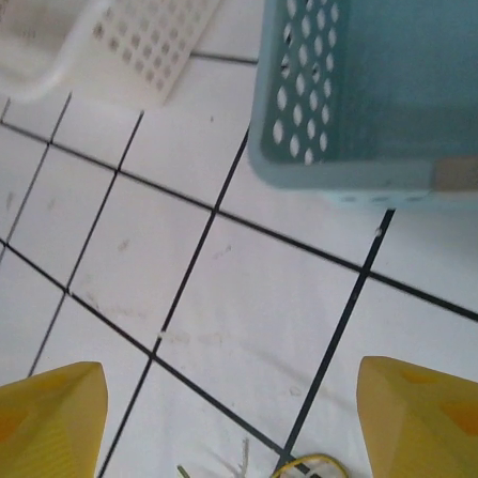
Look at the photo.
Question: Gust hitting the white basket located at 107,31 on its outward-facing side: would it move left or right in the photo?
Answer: Right.

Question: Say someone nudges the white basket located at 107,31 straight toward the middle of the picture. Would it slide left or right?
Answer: Right.

